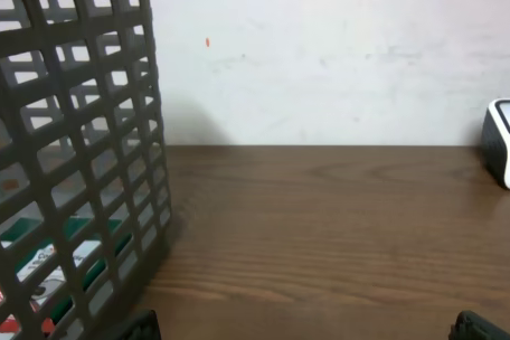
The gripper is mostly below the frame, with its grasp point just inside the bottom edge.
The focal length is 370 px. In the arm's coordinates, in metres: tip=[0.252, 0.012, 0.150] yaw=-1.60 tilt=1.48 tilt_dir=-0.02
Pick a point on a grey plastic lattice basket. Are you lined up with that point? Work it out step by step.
Grey plastic lattice basket: at (58, 208)
Where the gripper would land if lowered vertically: below the picture
Offset right in the picture ≈ -0.139 m
Offset up in the picture ≈ 0.108 m
Picture right, in the arm's axes = (cos(yaw), sin(yaw)) = (cos(-1.60), sin(-1.60)) = (-0.029, -1.000)
Picture up, in the arm's axes = (-sin(yaw), cos(yaw)) = (1.000, -0.029)
Move = offset right × picture right + offset up × picture up = -0.139 × (-0.029, -1.000) + 0.108 × (1.000, -0.029) = (0.112, 0.136) m
Target = tip + move = (0.252, 0.012) + (0.112, 0.136) = (0.364, 0.148) m
Distance to move = √(0.112² + 0.136²) = 0.176 m
Lined up (within 0.02 m)? 0.176 ≥ 0.02, so no
